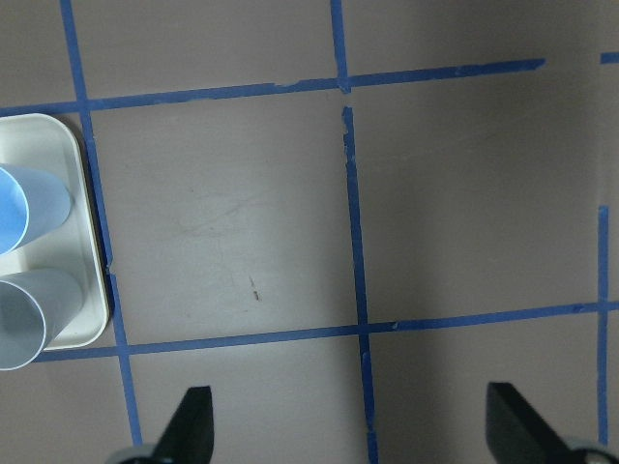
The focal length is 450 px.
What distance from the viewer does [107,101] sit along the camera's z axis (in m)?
0.408

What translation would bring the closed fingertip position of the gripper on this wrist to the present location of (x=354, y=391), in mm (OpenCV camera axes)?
(30, 103, 296)

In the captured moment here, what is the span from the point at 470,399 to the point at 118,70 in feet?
1.530

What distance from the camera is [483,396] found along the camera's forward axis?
1.508ft

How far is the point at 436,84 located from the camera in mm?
410

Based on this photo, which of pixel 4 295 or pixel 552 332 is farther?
pixel 552 332

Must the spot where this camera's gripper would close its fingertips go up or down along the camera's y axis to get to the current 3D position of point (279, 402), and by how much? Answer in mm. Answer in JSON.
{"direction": "down", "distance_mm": 115}

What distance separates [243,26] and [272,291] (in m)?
0.245

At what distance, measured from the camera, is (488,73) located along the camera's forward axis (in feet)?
1.341

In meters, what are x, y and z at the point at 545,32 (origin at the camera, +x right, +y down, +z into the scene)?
(0.210, -0.182, 0.404)

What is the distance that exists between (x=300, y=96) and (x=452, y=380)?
1.043 feet

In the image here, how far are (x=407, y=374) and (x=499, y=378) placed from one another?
3.71 inches

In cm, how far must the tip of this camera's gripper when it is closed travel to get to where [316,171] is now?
28.5

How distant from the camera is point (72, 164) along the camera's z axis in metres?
0.412

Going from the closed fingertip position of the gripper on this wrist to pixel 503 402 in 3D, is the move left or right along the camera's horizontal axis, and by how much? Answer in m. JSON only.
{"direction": "right", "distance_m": 0.044}

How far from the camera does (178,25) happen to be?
39.8 centimetres

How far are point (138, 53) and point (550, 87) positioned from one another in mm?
376

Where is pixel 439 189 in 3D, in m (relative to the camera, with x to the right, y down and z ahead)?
(0.121, -0.042, 0.425)

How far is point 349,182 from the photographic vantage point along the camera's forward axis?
42.3 cm

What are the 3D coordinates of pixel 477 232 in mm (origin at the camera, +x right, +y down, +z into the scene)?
(159, -1, 432)

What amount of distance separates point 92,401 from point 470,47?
1.643 feet

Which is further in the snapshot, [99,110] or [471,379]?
[471,379]

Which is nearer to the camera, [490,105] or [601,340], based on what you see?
[490,105]

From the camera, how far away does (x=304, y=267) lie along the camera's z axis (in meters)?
0.435

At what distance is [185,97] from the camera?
0.408m
